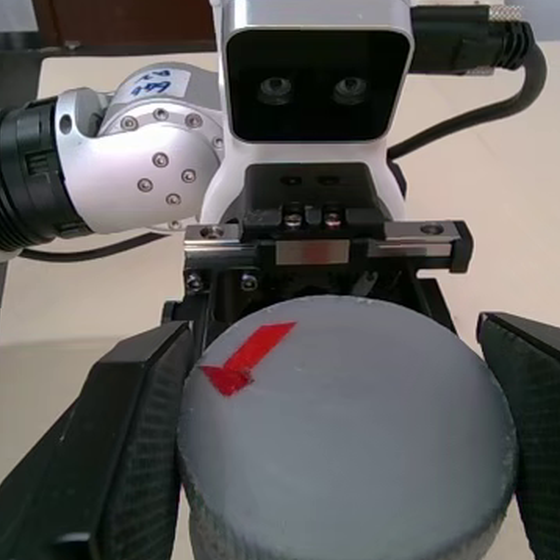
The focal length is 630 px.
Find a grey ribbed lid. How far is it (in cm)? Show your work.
Position in the image: (348, 479)
Edges: (180, 453), (513, 453)
Size in pixels = 513 - 180 = 333 px
Real size ≈ 4.5 cm
Depth = focal length × real size / size in pixels = 630 × 4.5 / 333 = 8.5 cm
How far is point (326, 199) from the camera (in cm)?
15.9
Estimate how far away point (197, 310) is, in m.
0.155
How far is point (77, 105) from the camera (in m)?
0.235
